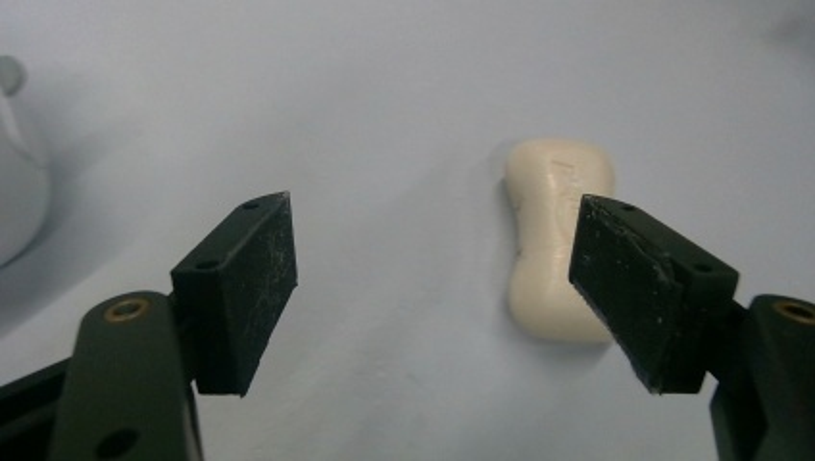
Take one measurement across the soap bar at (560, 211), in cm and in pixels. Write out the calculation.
Physical size ≈ 8.8 cm
Endpoints: (560, 141), (560, 339)
Size in pixels = 339 - 141 = 198 px
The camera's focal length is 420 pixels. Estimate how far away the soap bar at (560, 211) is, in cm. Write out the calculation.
Depth = focal length × physical size / size in pixels = 420 × 8.8 / 198 = 18.7 cm
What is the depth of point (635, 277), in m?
0.08
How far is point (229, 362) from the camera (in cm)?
7.5
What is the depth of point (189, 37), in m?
0.24
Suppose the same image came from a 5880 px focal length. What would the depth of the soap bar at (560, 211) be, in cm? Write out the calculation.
Depth = focal length × physical size / size in pixels = 5880 × 8.8 / 198 = 261.3 cm
